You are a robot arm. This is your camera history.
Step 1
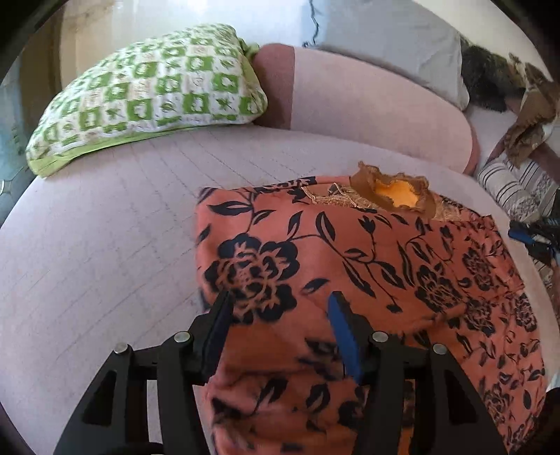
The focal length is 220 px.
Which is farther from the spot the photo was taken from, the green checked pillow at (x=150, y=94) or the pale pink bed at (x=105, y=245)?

the green checked pillow

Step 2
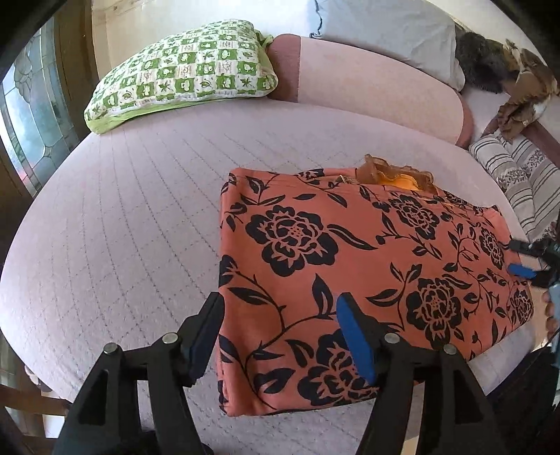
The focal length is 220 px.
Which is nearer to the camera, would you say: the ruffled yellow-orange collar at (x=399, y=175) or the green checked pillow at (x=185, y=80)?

the ruffled yellow-orange collar

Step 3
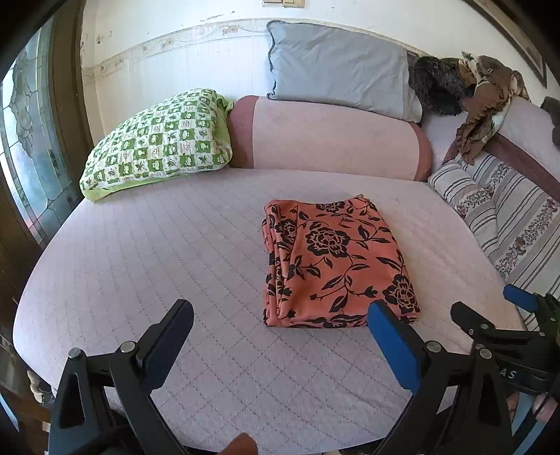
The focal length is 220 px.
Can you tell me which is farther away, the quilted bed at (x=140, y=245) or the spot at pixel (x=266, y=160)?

the spot at pixel (x=266, y=160)

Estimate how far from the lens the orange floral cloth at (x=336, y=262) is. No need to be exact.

13 inches

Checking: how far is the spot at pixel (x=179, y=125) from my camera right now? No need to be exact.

21 inches

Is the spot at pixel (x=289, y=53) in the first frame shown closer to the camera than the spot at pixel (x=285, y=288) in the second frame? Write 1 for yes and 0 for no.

0

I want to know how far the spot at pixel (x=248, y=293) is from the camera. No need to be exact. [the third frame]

13 inches

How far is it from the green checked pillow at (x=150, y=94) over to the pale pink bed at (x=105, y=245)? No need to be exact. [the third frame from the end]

9 inches

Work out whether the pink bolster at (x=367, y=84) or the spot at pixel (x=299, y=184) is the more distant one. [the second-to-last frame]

the pink bolster at (x=367, y=84)

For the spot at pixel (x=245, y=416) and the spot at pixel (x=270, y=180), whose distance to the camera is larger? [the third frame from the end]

the spot at pixel (x=270, y=180)

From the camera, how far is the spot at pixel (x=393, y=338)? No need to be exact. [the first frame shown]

3 inches

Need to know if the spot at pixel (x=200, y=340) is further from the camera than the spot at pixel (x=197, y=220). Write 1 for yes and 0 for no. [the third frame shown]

0

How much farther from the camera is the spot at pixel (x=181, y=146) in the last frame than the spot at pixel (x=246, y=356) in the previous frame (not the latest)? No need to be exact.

16 inches

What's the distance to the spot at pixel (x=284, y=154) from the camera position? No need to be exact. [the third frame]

27 inches

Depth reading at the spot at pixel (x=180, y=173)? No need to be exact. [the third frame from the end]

9 inches

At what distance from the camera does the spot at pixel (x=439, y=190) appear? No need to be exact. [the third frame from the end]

12 inches

